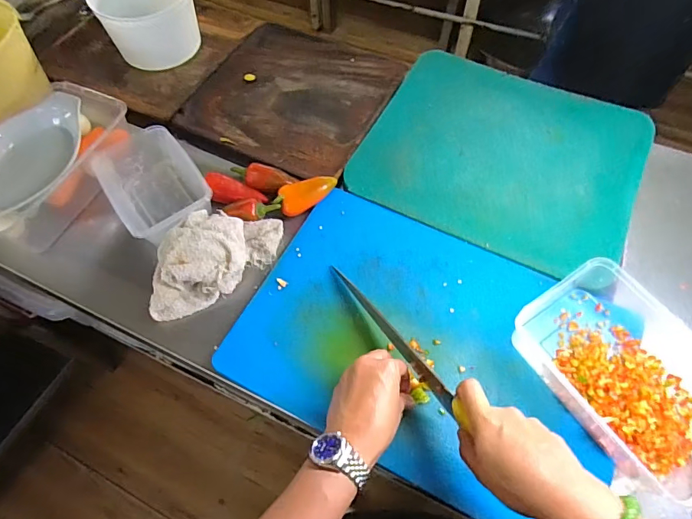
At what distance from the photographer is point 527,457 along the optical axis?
329mm

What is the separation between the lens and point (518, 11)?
1943mm

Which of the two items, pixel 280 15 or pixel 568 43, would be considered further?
pixel 280 15

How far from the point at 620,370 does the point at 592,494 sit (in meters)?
0.231

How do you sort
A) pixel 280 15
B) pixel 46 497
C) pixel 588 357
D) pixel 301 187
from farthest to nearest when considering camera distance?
pixel 280 15 > pixel 46 497 > pixel 301 187 > pixel 588 357

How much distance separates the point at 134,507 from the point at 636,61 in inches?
66.38

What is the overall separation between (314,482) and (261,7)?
2.365 m

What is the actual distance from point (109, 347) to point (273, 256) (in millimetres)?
939

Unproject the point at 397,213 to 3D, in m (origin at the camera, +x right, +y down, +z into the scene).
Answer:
(0.073, -0.064, 0.600)

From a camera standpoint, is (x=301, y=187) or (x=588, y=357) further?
(x=301, y=187)

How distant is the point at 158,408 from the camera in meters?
1.266

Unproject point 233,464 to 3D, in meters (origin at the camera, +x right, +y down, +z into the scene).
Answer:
(-0.325, 0.589, 1.228)

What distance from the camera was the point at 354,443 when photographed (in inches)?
14.31

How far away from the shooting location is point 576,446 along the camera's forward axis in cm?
46.0

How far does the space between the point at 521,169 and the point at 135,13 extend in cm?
67.1

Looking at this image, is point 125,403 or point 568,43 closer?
point 568,43

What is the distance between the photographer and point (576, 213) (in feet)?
1.944

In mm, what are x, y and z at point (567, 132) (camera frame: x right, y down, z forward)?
(346, -199, 666)

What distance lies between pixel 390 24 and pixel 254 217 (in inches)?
77.86

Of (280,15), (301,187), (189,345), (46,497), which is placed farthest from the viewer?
(280,15)

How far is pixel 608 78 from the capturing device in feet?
3.266

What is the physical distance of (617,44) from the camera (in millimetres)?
950

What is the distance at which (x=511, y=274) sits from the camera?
21.89 inches
